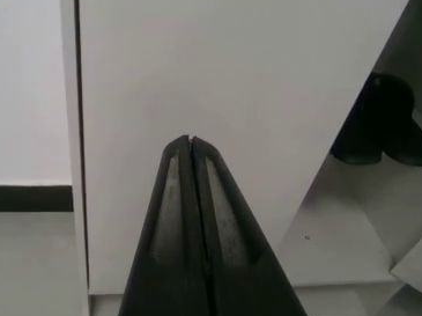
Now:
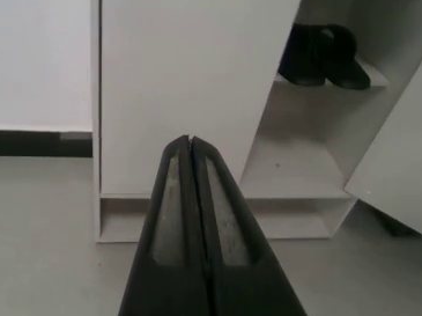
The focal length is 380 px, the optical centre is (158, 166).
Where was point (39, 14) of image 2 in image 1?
[12, 54]
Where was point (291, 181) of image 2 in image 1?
[325, 260]
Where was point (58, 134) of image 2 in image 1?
[39, 188]
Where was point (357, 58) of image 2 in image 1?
[415, 115]
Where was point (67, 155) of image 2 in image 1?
[51, 210]
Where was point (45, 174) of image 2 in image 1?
[25, 236]
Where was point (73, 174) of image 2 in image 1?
[59, 236]
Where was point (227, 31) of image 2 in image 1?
[260, 115]
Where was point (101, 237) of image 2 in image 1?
out of view
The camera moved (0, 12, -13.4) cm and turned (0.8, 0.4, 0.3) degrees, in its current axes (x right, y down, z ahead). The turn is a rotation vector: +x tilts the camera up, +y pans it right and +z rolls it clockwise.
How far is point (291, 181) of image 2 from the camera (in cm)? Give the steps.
Match in image 1: (325, 260)
Lens distortion: small
Without the rotation = (325, 260) rotated by (-0.8, -0.4, -0.3) degrees = (323, 264)
Parallax in y = 264 - 181 = 83 px
Pixels from centre = 264 - 166 = 98 px
Depth = (focal length * move down - pixels from centre * move ahead) / parallax = (380 * 12 - 98 * (-13.4)) / 83 = (4560 - (-1313.2)) / 83 = 5873.2 / 83 = 70.8 cm
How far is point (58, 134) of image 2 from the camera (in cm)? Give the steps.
Match in image 1: (39, 188)
Lens distortion: small
Without the rotation = (39, 188) rotated by (-0.8, -0.4, -0.3) degrees = (36, 194)
Parallax in y = 194 - 134 = 60 px
Pixels from centre = 194 - 166 = 28 px
Depth = (focal length * move down - pixels from centre * move ahead) / parallax = (380 * 12 - 28 * (-13.4)) / 60 = (4560 - (-375.2)) / 60 = 4935.2 / 60 = 82.3 cm
